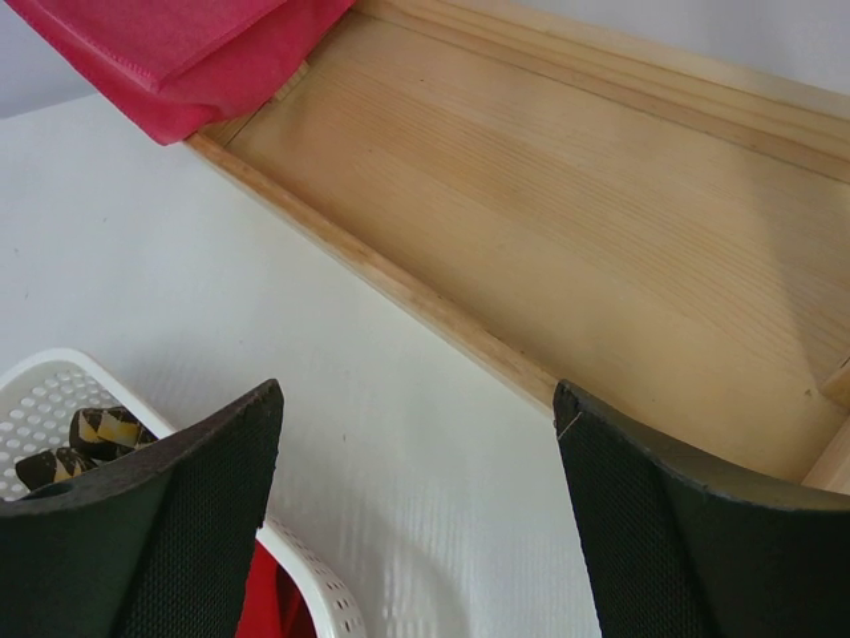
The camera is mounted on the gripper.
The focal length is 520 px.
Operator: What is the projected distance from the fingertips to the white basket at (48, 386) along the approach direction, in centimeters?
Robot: 13.3
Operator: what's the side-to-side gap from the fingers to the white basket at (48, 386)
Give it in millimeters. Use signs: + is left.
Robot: +278
